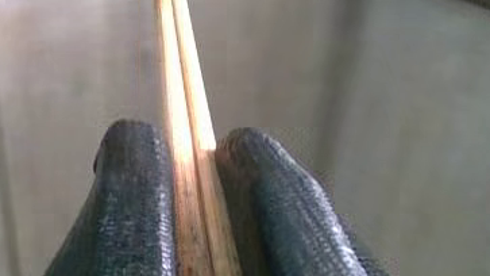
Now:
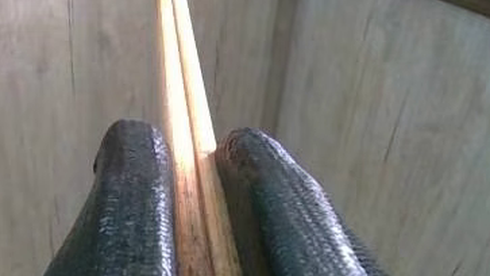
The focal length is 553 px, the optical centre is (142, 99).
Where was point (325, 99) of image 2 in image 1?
[387, 130]
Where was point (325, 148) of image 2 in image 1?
[385, 183]
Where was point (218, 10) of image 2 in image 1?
[269, 30]
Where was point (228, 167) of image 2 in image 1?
on the gripper
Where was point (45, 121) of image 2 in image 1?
[80, 143]
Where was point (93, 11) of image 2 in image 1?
[135, 29]
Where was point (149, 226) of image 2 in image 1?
on the gripper
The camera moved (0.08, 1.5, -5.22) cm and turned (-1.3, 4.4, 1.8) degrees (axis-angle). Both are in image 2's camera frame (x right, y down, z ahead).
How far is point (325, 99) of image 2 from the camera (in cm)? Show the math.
In image 1: (387, 130)
Lens distortion: small
With the camera's turn undone = (387, 130) rotated by (1.3, -4.4, -1.8) degrees = (338, 110)
Shift in x = 338 − 325 = 13 px
Pixels from centre = 338 − 142 = 196 px
Depth = (focal length × move right − pixels from centre × move ahead) / shift = (553 × 0.08 − 196 × (-5.22)) / 13 = (44.24 − (-1023.12)) / 13 = 1067.36 / 13 = 82.1 cm
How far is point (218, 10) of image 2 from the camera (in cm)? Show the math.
In image 1: (269, 30)
Lens distortion: small
With the camera's turn undone = (269, 30) rotated by (1.3, -4.4, -1.8) degrees = (223, 15)
Shift in x = 223 − 218 = 5 px, too small to triangulate
Depth by eye ≈ 80.5 cm
